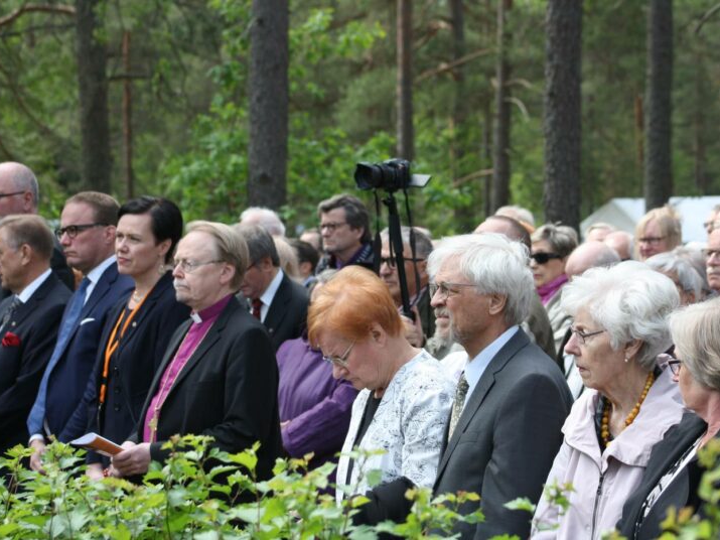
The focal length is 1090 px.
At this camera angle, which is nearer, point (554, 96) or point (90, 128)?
point (554, 96)

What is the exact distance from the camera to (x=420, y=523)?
2.37 m

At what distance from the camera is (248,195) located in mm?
12715

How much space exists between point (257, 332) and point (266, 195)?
789 cm

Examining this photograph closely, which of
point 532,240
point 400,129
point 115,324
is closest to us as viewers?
point 115,324

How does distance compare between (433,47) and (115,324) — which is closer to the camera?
(115,324)

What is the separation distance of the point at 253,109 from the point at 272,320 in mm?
6565

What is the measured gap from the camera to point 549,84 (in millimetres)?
14000

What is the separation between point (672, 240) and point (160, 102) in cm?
1207

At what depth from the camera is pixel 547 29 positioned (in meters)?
13.9

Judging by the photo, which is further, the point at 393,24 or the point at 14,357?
the point at 393,24

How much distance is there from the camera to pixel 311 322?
13.2ft

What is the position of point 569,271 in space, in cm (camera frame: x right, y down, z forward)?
(129, 1, 670)

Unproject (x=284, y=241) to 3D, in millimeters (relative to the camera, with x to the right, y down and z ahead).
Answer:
(-502, -191, 7248)

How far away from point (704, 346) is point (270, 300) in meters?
3.46

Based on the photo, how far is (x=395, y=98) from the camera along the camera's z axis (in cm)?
2579

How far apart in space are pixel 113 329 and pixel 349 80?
22645mm

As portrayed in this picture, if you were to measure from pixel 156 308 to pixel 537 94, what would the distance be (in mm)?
22143

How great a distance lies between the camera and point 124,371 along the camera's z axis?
534 cm

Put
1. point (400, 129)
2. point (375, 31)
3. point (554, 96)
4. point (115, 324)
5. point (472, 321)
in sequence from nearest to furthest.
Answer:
point (472, 321), point (115, 324), point (554, 96), point (375, 31), point (400, 129)

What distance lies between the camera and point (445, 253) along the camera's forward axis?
13.0 ft

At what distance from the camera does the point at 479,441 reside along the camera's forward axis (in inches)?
142

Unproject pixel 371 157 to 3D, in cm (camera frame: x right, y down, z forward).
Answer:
(16, -167, 1620)
